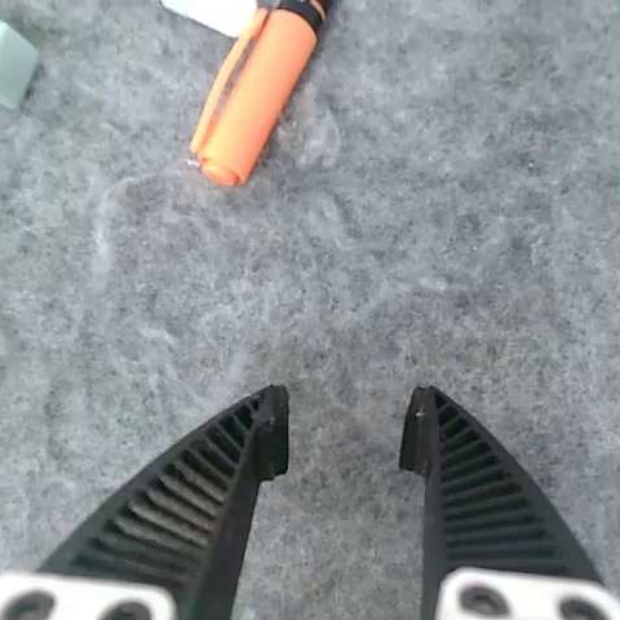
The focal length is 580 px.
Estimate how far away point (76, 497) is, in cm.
13.2
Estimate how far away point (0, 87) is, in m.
0.13
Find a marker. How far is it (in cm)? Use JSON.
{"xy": [231, 136], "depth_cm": 13.1}
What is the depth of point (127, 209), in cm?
13.8
